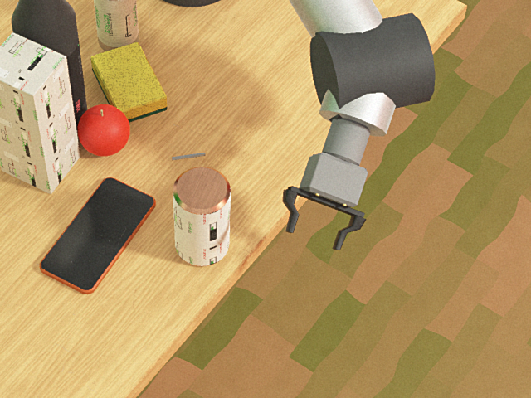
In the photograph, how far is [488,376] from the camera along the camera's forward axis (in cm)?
230.2

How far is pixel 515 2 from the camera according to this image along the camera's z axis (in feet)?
9.27

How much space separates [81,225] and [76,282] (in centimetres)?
8.1

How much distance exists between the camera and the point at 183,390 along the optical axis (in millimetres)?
2264

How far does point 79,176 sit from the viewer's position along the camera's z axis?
1608mm

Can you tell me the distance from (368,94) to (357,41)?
62 millimetres

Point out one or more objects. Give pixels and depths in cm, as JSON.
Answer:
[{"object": "sponge", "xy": [129, 81], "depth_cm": 166.2}, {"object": "box", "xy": [36, 114], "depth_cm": 145.6}]

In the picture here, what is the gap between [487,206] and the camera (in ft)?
8.24

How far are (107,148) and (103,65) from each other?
0.14 meters

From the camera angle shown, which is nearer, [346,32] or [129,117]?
[346,32]

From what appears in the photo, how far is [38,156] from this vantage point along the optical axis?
153.0cm

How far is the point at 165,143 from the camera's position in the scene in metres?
1.64

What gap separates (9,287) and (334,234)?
104.5 cm

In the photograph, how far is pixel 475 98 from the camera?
2.67 meters

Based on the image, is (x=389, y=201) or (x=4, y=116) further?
(x=389, y=201)

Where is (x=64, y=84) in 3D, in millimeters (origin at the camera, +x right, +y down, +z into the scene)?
(-235, -133, 1491)

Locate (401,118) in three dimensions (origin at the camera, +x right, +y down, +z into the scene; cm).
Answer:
(28.1, -16.5, 262.8)
